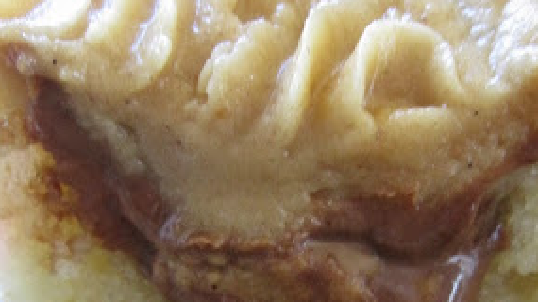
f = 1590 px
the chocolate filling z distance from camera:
5.5 inches
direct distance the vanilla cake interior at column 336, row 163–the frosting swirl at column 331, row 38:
0.4 inches
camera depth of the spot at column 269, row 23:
5.3 inches
